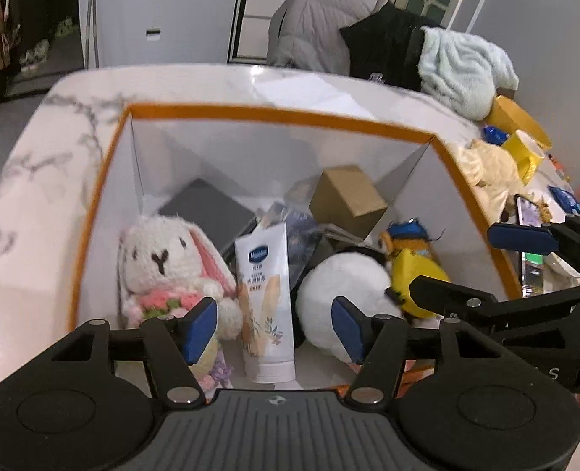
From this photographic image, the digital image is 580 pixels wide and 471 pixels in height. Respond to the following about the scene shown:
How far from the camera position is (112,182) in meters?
0.164

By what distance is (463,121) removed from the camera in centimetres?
54.4

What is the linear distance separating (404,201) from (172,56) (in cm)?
150.9

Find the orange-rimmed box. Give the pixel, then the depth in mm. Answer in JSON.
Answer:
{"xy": [259, 114], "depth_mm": 209}

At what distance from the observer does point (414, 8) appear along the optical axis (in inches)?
50.33

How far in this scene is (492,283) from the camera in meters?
0.191

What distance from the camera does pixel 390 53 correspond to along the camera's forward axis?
0.635m

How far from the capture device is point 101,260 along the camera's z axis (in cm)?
14.6

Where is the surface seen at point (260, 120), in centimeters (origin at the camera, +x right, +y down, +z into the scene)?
(-2.2, -8.5, 21.4)

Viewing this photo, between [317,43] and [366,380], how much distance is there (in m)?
0.851

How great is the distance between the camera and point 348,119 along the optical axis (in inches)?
8.72

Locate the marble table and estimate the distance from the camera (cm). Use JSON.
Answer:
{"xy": [45, 182], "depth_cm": 24.2}

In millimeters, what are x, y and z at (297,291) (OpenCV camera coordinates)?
(6, 42, 224)

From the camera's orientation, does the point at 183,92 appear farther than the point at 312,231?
Yes

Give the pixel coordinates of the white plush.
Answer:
(339,288)

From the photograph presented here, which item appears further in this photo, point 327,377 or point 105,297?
point 327,377

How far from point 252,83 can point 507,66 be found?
22.94 inches

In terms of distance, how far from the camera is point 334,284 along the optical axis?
201 millimetres

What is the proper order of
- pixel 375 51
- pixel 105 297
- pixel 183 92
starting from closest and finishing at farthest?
1. pixel 105 297
2. pixel 183 92
3. pixel 375 51

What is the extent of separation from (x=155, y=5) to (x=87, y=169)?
1.311 metres
